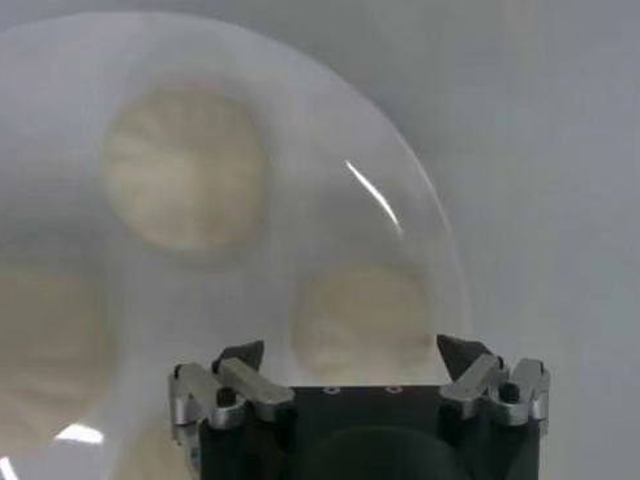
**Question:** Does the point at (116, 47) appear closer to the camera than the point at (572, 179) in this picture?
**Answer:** Yes.

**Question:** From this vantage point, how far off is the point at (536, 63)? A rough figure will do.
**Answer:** Approximately 314 millimeters.

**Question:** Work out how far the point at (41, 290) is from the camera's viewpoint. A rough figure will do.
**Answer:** Approximately 209 millimeters.

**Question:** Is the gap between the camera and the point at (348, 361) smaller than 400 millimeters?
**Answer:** Yes.

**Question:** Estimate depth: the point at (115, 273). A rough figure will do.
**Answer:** Approximately 220 millimeters.

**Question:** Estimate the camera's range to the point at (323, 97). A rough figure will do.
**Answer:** Approximately 243 millimeters.

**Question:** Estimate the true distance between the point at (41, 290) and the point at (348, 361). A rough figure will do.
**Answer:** Approximately 164 millimeters.

